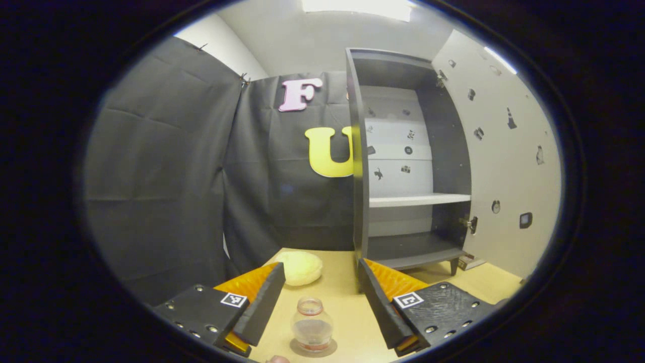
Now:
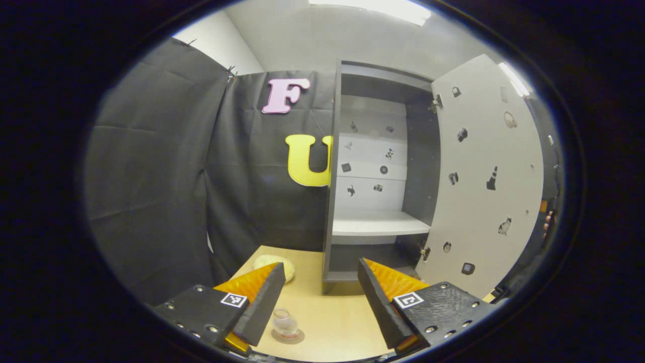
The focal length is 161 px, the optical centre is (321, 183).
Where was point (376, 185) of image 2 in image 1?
[403, 166]
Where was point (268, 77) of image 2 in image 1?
[281, 80]
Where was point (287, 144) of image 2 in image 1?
[307, 137]
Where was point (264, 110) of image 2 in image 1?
[281, 108]
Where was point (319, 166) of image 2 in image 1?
[341, 156]
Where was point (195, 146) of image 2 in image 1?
[213, 143]
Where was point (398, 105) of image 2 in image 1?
[409, 91]
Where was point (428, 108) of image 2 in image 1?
[436, 85]
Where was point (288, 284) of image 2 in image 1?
[316, 285]
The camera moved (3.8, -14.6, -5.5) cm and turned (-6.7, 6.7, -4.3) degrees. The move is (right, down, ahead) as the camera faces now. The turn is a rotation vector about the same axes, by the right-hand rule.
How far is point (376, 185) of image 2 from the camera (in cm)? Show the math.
Same point in image 1: (403, 166)
Lens distortion: too large to triangulate
Estimated depth: about 74.6 cm
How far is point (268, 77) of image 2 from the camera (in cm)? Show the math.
Same point in image 1: (281, 80)
Lens distortion: too large to triangulate
Estimated depth: about 84.1 cm
